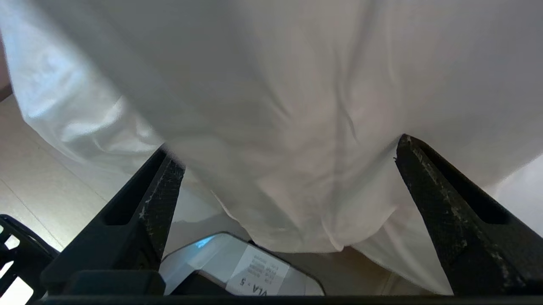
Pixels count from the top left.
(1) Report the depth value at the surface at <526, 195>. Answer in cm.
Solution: It's about 25.3 cm away.
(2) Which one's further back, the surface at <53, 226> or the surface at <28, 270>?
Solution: The surface at <53, 226>, I'd say.
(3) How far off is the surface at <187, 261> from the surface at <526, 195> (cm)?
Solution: It's about 59.6 cm.
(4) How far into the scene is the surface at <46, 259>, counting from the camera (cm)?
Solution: Somewhere near 40.6 cm.
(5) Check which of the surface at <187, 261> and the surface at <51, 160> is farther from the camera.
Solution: That's the surface at <51, 160>.
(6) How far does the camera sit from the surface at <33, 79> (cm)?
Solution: 40.8 cm, roughly.
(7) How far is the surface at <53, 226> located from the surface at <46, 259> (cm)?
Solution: It comes to 95.4 cm.
